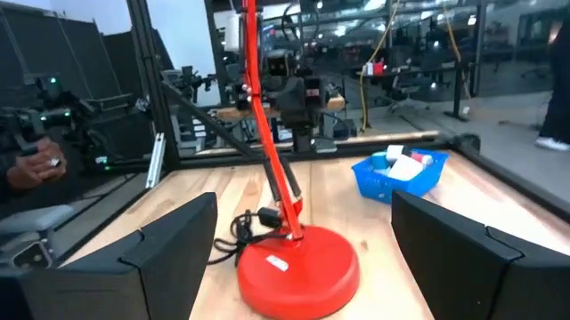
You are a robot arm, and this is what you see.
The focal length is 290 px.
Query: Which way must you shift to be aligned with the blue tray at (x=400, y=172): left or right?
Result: Right.
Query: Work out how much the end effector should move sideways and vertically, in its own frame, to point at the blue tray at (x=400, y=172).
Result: 18.2 centimetres right; 13.4 centimetres down.
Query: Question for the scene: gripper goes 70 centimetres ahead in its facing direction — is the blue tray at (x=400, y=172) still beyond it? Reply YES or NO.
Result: NO.
